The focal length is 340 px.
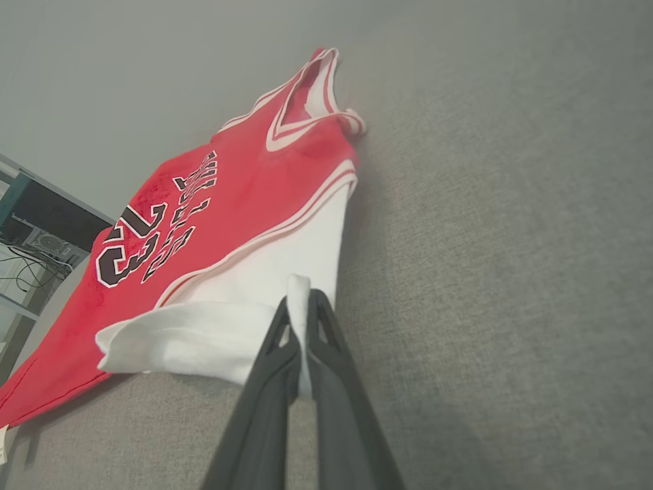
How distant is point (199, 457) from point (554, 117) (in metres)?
0.220

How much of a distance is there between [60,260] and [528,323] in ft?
4.572

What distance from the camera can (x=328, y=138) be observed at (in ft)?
0.628

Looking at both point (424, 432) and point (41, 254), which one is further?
point (41, 254)

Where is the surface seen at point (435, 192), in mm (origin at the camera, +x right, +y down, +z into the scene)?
(50, -24, 158)

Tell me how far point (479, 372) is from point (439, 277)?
0.037 meters

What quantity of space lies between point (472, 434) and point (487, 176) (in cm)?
9.9

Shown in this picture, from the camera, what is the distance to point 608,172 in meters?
0.121

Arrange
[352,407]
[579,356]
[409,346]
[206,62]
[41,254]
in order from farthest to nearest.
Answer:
[41,254]
[206,62]
[409,346]
[579,356]
[352,407]

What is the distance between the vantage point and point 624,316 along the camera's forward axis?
100 millimetres

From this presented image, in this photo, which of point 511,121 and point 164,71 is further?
point 164,71

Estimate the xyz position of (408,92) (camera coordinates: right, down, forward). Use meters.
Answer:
(0.050, -0.094, 0.211)

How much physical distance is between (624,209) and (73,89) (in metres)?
0.739

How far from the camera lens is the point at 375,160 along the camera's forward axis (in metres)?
0.194

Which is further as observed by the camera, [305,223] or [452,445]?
[305,223]

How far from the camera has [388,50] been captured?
0.261 m

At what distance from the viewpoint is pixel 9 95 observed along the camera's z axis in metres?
0.535

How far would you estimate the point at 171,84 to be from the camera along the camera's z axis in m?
0.561

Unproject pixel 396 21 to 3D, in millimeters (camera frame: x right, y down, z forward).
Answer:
(58, -187, 283)

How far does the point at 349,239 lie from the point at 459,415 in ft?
0.295

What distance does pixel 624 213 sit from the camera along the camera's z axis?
4.42 inches

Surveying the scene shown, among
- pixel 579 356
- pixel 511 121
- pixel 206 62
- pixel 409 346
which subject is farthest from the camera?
pixel 206 62

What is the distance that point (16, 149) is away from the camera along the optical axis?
616 millimetres
